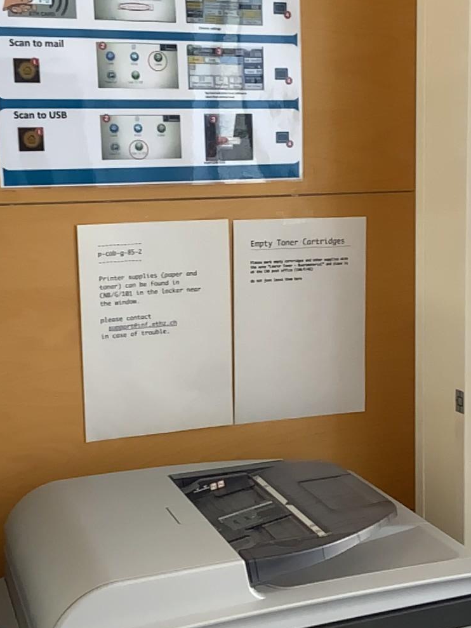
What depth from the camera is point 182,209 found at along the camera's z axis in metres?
1.39

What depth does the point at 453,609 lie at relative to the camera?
1.09 m

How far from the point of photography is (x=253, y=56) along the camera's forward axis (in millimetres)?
1398

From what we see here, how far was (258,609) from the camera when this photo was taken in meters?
1.01

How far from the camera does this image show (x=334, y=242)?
148cm

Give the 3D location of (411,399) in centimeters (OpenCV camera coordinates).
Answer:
(25, 12, 144)

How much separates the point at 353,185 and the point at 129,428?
18.7 inches

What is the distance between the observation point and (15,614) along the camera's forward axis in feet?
3.77

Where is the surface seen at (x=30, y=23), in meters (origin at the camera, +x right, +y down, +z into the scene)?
(-0.26, -0.37, 1.29)

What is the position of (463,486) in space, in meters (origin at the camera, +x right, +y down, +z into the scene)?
(0.31, 0.23, 1.37)

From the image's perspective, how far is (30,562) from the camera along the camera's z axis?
1.09m

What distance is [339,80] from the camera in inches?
57.0

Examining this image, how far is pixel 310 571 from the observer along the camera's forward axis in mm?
1084

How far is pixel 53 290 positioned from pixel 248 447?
37cm
